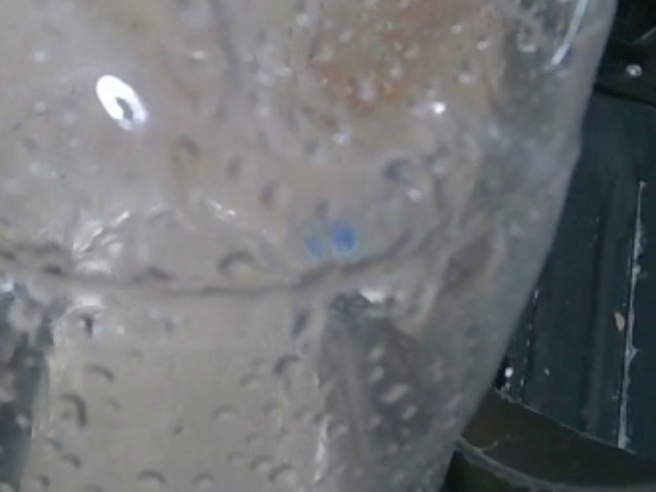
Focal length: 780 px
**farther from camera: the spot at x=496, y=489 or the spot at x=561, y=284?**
the spot at x=561, y=284

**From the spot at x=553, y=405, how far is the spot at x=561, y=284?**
6.8 cm

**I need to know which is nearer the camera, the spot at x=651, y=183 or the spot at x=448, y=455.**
the spot at x=448, y=455

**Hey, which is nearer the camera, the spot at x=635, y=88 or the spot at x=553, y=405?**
the spot at x=553, y=405

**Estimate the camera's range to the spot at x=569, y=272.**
45.4 cm

